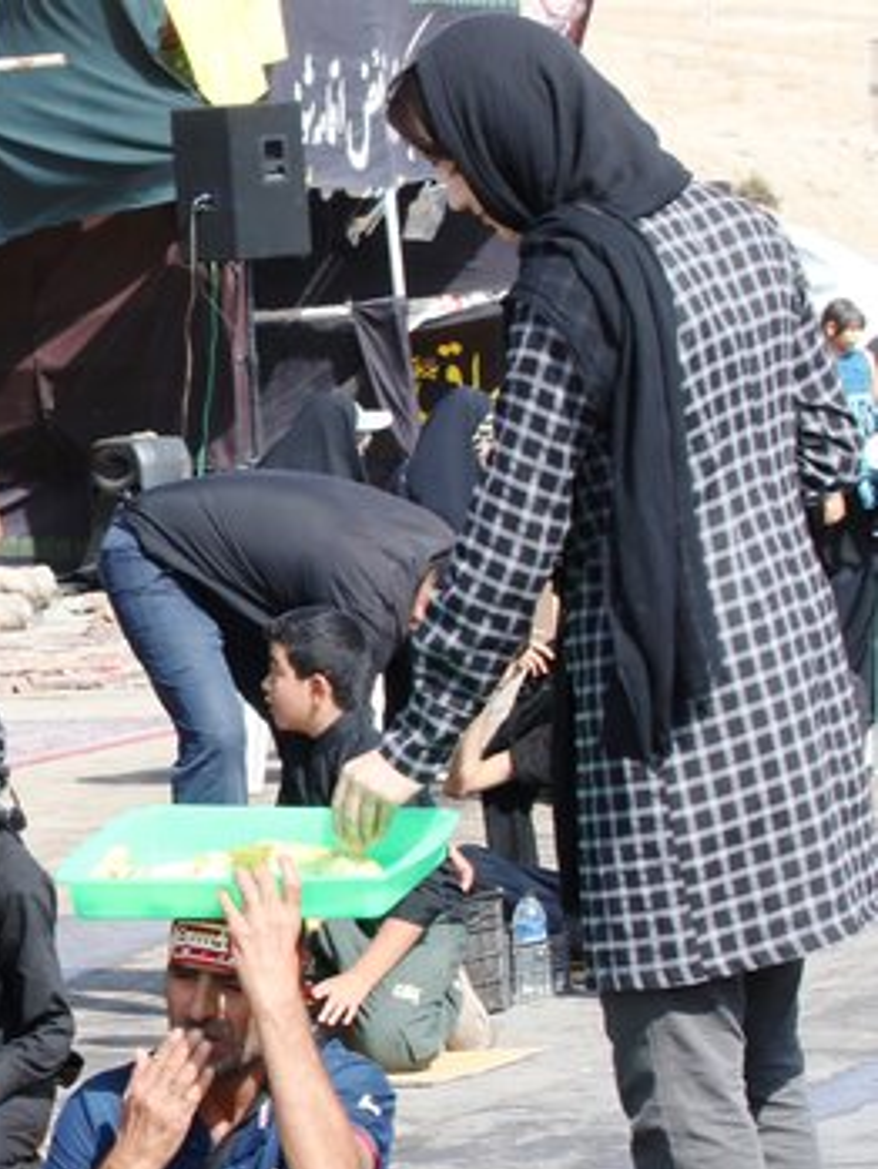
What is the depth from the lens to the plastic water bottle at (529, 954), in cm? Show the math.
Edges: (527, 894), (535, 999)
Real span across the line of sight ≈ 26.7 cm
Span in the image = √((535 - 527)² + (999 - 894)²) = 105 px
Focal length ≈ 7200 px
Distance from the camera = focal length · real span / span in the image = 7200 · 26.7 / 105 = 1830.9 cm
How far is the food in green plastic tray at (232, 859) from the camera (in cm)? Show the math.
Edges: (98, 864), (374, 861)
Real span across the line of sight ≈ 35.0 cm
Span in the image = √((374 - 98)² + (864 - 861)²) = 276 px
Distance from the camera = focal length · real span / span in the image = 7200 · 35.0 / 276 = 913.0 cm
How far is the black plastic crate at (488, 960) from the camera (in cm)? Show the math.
Edges: (487, 890), (490, 1013)
Real span across the line of sight ≈ 30.4 cm
Span in the image = √((490 - 487)² + (1013 - 890)²) = 123 px
Distance from the camera = focal length · real span / span in the image = 7200 · 30.4 / 123 = 1779.5 cm
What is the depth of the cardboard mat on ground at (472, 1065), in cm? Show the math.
Edges: (390, 1081), (534, 1049)
Real span across the line of sight ≈ 33.7 cm
Span in the image = √((534 - 390)² + (1081 - 1049)²) = 148 px
Distance from the camera = focal length · real span / span in the image = 7200 · 33.7 / 148 = 1639.5 cm
